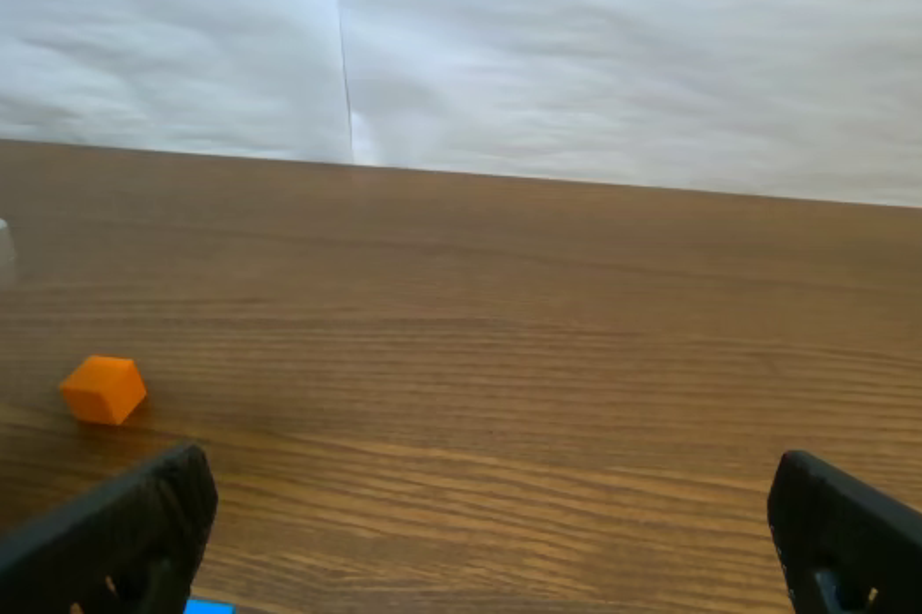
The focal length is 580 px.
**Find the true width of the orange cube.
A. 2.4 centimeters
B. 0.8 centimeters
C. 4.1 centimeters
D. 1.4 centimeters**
C.

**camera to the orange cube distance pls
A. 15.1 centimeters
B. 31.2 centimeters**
B.

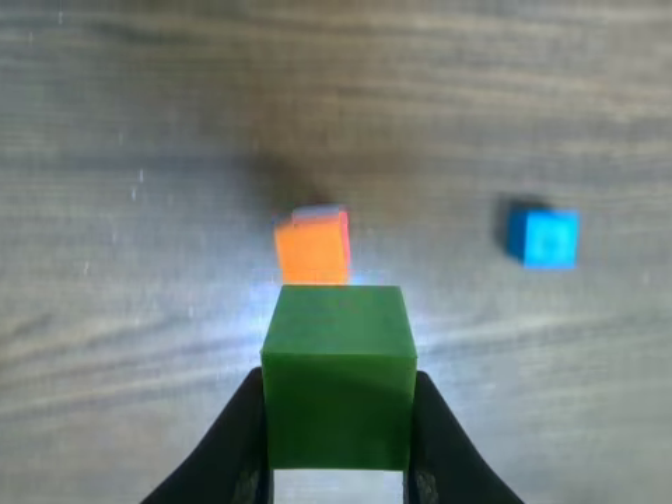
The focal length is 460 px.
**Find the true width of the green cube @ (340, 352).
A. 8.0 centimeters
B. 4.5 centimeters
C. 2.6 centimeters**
C.

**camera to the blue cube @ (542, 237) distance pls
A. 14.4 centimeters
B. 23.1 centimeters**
B.

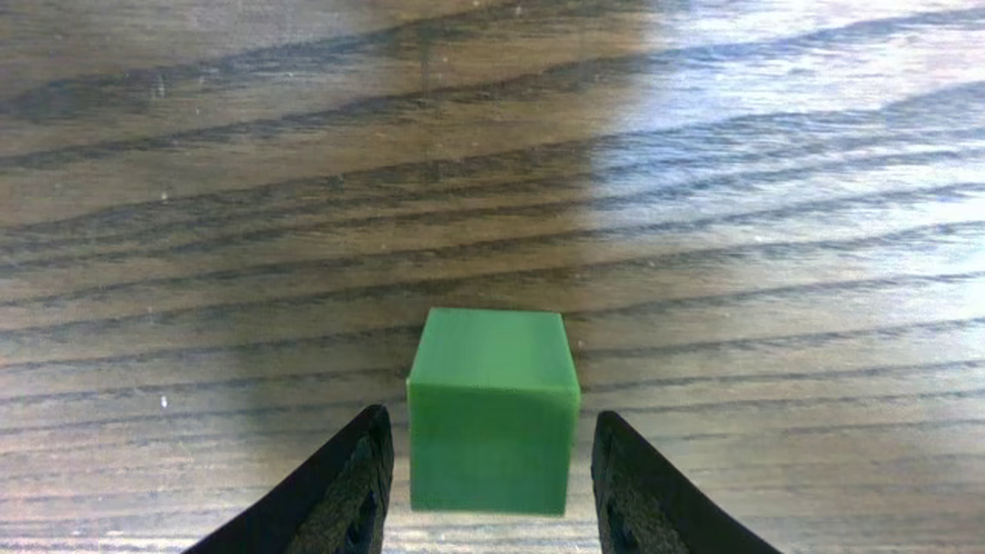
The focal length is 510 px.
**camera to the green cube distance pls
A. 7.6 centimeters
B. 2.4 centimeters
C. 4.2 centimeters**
A.

